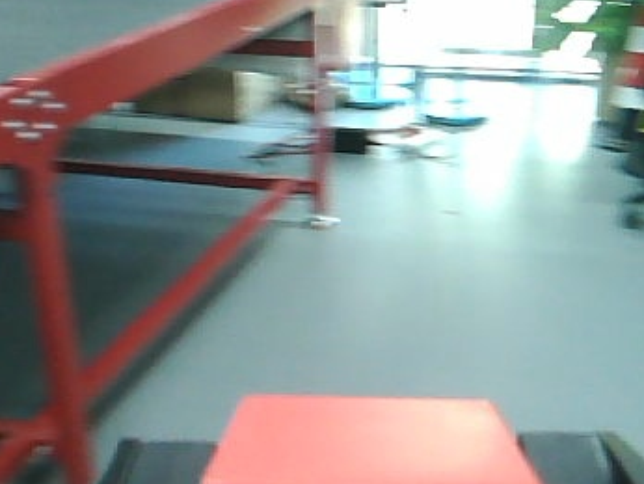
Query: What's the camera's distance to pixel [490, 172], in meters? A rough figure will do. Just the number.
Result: 3.15
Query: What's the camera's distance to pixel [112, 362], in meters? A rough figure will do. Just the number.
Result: 1.85
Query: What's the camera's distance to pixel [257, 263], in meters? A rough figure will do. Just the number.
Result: 2.54
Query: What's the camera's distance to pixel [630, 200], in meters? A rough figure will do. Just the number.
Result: 2.65
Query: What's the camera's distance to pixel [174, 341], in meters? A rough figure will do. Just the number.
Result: 2.16
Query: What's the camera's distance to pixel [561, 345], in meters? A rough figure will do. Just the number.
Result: 2.07
